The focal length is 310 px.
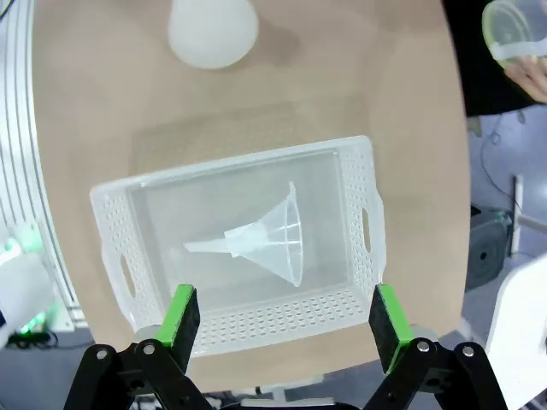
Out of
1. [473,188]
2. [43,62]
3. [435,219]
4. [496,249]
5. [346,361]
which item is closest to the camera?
[43,62]

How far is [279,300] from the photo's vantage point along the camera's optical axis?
40.5 centimetres

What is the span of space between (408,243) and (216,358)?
32.2 cm

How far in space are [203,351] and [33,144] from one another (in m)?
0.472

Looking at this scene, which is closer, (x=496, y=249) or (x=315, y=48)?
(x=315, y=48)

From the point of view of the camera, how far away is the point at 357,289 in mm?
400

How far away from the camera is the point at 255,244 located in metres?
0.383

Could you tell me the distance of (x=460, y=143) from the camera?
0.394 m

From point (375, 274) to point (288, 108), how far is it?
21.8 centimetres

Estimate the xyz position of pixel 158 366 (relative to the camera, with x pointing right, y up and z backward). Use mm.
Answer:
(-37, -49, -83)

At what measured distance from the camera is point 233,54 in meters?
0.330

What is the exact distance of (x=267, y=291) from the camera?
399 mm

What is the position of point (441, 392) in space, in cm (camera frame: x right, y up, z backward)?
(5.8, -6.4, -8.5)

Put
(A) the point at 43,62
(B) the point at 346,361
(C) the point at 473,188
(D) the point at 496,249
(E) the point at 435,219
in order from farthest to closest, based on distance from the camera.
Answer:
(C) the point at 473,188, (D) the point at 496,249, (B) the point at 346,361, (E) the point at 435,219, (A) the point at 43,62

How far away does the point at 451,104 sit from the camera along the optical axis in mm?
380

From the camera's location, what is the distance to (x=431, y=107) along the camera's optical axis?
37.7cm

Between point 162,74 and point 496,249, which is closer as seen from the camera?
point 162,74

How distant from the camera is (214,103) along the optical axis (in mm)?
342

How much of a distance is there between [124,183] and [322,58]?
26.8 centimetres

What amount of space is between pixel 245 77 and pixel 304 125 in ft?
0.297

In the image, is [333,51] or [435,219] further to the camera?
[435,219]

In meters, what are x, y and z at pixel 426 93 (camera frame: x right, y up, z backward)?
(0.205, 0.159, -0.372)

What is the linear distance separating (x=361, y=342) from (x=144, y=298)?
0.326 meters
